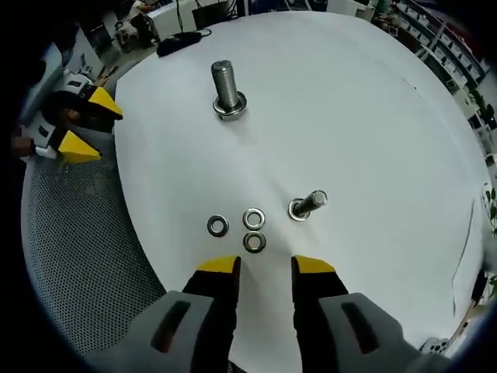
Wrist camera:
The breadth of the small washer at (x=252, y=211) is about 0.019 meters.
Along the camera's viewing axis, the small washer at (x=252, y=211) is 0.142 meters out.
